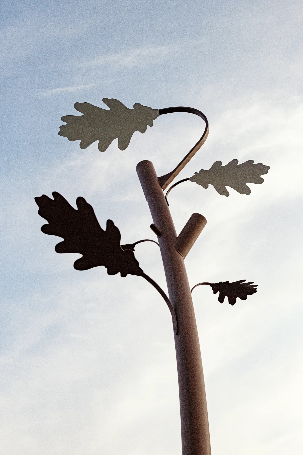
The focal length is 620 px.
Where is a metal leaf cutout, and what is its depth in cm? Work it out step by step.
Location: (85, 236)
Edges: (34, 198), (142, 275)
Size in the image = √((142 − 34)² + (275 − 198)²) = 133 px
True size ≈ 95.1 cm
Distance from the camera = focal length × true size / size in the image = 620 × 95.1 / 133 = 443.3 cm
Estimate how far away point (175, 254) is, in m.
5.005
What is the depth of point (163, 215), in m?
5.256
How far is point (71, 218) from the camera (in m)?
4.427
